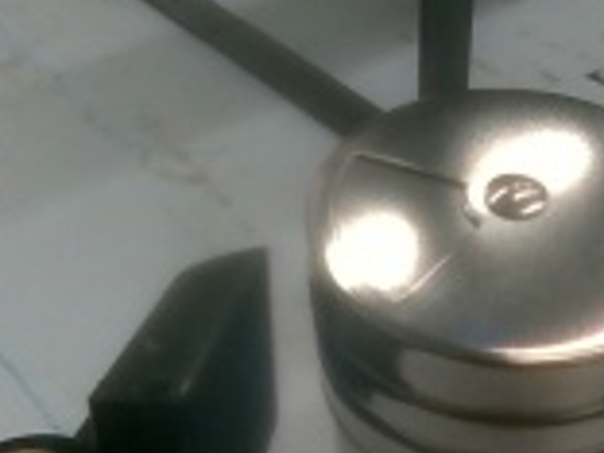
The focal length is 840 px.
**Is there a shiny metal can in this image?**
yes

